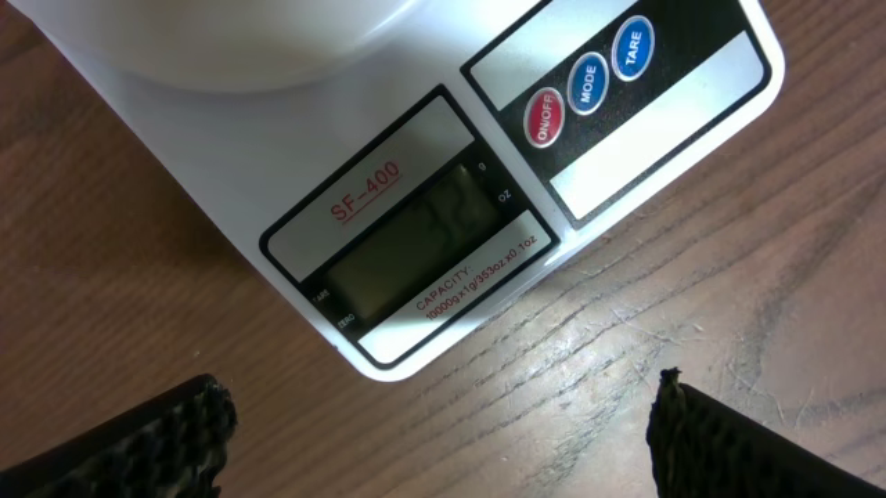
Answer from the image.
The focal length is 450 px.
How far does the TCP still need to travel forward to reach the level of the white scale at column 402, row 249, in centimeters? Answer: About 4.6cm.
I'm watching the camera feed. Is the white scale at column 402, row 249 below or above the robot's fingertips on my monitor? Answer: In the frame, the white scale at column 402, row 249 is above the robot's fingertips.
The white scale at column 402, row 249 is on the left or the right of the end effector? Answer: The white scale at column 402, row 249? left.
